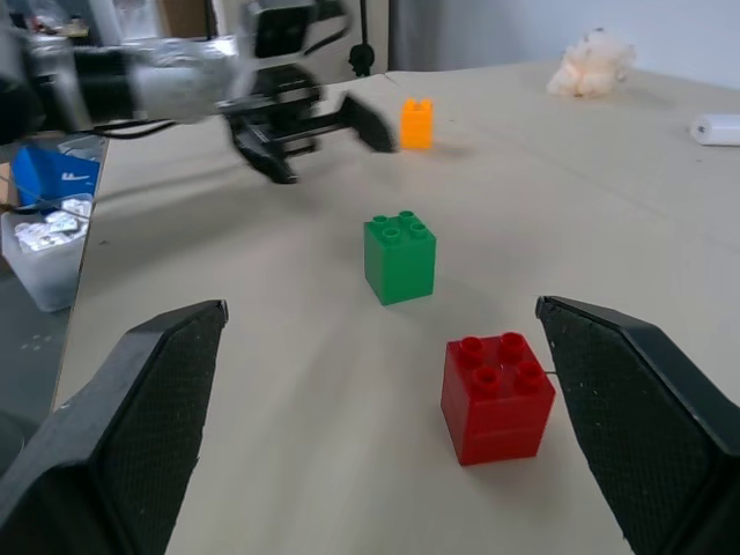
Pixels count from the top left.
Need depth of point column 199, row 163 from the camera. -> It's 44.1 centimetres away.
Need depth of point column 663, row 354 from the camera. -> It's 6.9 centimetres away.
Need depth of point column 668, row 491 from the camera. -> It's 6.3 centimetres away.
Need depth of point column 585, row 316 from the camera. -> It's 8.5 centimetres away.
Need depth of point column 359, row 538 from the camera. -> It's 15.4 centimetres away.
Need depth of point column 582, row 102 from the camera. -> It's 59.3 centimetres away.
